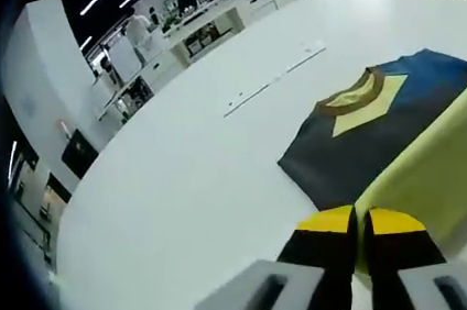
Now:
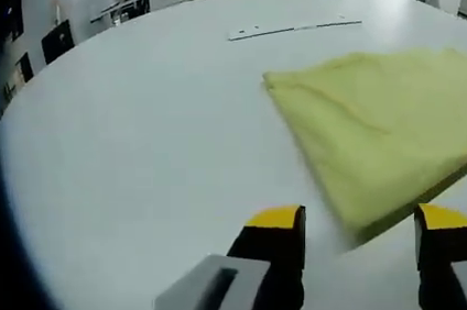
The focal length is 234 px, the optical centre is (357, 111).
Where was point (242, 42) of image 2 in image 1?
[236, 114]
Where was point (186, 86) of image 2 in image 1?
[210, 172]
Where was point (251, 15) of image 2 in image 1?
[234, 78]
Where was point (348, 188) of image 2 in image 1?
hidden
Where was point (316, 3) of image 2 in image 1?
[285, 39]
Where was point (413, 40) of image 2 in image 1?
[373, 50]
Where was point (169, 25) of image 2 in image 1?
[172, 111]
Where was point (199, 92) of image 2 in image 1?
[221, 176]
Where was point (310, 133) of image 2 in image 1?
[299, 188]
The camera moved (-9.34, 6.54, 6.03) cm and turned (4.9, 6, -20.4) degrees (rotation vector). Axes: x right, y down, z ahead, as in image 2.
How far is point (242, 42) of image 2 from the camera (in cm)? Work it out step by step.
Match in image 1: (236, 114)
Lens distortion: too large to triangulate
Depth by eye ≈ 36.3 cm
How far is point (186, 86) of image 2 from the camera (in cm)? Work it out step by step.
Match in image 1: (210, 172)
Lens distortion: too large to triangulate
Depth by eye ≈ 24.5 cm
